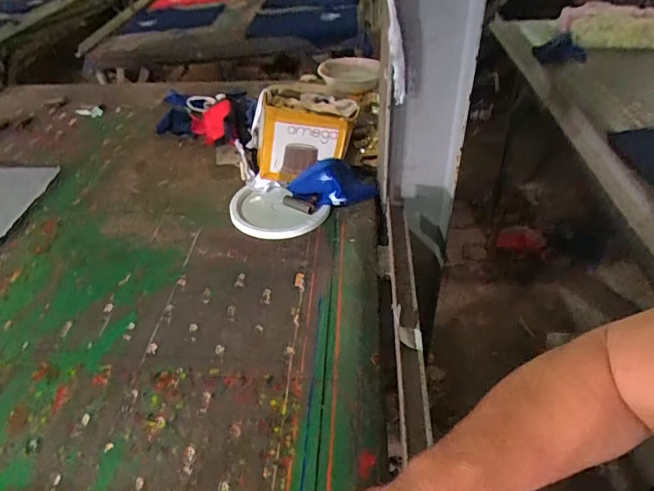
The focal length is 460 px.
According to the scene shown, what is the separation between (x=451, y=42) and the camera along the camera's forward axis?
75.8 centimetres

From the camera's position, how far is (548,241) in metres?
2.04

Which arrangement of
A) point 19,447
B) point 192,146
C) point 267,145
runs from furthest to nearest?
point 192,146 → point 267,145 → point 19,447

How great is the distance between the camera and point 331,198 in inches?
35.52

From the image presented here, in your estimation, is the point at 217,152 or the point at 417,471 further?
the point at 217,152

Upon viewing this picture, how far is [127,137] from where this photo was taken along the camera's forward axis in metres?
1.20

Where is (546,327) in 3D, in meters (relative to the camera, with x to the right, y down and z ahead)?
(0.860, 0.320, 1.806)

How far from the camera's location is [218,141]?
3.681 ft

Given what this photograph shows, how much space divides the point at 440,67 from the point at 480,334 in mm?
1232

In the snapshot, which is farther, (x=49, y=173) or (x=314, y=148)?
(x=49, y=173)

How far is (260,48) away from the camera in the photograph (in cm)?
203.7

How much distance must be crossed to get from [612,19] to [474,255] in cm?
102.0

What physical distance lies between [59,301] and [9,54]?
84.36 inches

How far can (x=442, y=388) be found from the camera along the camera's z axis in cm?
154.9

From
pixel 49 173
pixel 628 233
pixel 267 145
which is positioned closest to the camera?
pixel 267 145

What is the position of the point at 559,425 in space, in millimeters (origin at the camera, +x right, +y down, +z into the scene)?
(192, 149, 380)

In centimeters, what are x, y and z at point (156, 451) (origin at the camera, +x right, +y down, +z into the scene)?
(-20.6, 25.0, 55.9)

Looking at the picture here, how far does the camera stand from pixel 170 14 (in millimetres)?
2553

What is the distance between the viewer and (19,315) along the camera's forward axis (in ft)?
2.42

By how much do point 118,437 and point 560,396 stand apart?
19.92 inches

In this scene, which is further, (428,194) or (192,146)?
(192,146)

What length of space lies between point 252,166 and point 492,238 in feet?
4.55

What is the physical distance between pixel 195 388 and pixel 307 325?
0.18 meters
